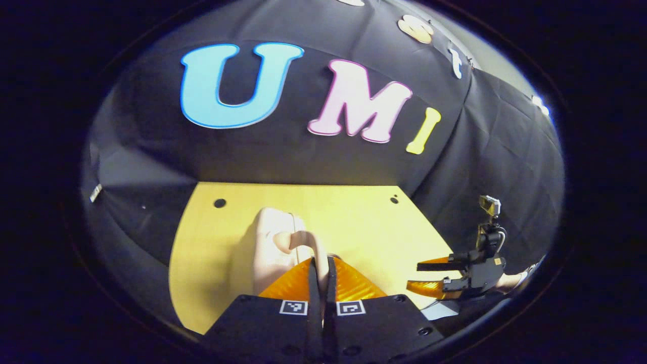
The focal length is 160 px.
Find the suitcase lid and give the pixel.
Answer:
[268,242]

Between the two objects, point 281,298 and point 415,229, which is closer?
point 281,298

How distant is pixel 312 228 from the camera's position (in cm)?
67.0

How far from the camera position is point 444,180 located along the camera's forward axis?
0.986m

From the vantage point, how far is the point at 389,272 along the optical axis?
538 mm

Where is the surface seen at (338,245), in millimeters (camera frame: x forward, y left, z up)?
(624, -48, -279)

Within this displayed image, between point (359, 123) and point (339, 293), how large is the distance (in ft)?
1.937

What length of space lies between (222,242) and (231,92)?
588 millimetres

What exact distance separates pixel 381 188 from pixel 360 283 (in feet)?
3.318

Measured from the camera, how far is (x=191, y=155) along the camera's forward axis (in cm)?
43.6

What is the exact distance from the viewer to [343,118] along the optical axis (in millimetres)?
522

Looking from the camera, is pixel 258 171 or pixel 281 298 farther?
pixel 258 171

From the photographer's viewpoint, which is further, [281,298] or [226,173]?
[226,173]

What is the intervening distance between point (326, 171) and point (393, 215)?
483 mm

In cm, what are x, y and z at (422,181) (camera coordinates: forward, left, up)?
(101.7, -67.6, 3.4)

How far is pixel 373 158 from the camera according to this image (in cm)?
71.0

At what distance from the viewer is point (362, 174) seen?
761mm

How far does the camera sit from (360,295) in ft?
0.240
